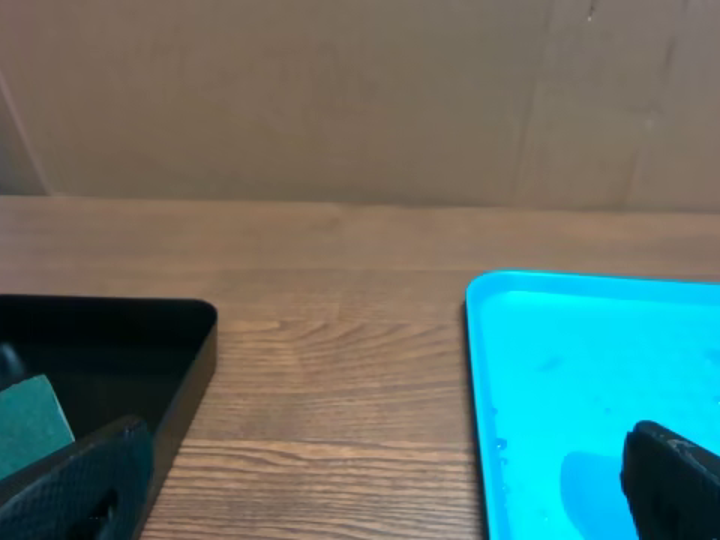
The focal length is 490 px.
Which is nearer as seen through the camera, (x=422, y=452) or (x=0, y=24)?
(x=422, y=452)

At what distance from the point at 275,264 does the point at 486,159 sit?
0.286 meters

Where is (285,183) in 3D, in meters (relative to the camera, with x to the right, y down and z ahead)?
(-0.093, -0.110, 0.627)

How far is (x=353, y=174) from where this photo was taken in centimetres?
61.1

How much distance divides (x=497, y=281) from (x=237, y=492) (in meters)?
0.272

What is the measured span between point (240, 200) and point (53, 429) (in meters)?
0.401

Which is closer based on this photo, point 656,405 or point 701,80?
point 656,405

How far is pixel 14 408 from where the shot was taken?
0.285m

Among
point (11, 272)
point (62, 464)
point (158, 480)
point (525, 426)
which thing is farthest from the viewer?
point (11, 272)

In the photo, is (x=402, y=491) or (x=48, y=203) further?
(x=48, y=203)

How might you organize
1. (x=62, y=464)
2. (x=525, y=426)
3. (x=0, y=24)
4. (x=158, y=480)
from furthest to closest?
1. (x=0, y=24)
2. (x=525, y=426)
3. (x=158, y=480)
4. (x=62, y=464)

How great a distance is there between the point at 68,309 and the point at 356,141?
0.357 metres

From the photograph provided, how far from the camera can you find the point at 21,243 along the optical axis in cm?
53.5

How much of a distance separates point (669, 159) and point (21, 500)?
2.207ft

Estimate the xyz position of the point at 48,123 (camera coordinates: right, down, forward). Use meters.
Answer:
(-0.383, -0.181, 0.622)

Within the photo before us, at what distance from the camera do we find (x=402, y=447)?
0.295 meters

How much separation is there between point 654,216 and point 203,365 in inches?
21.78

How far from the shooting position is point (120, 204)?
62.3 centimetres

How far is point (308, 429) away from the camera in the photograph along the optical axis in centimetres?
30.8

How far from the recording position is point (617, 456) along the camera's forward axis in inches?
11.04

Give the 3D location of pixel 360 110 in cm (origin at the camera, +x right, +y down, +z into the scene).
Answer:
(0.2, -18.6, 56.8)

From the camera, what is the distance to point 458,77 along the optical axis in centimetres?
53.7

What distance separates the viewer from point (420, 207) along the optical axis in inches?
24.08
